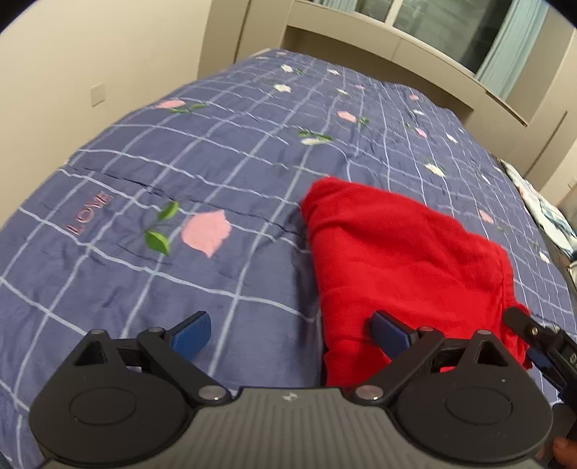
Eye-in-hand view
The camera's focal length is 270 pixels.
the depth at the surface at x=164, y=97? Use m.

0.383 metres

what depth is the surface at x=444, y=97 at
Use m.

1.423 metres

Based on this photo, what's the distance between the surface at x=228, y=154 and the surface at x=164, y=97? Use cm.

23.4 centimetres

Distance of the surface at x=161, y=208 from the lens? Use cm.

22.4 centimetres

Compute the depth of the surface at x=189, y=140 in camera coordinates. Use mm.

293 millimetres

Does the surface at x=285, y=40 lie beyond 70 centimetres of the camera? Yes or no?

yes

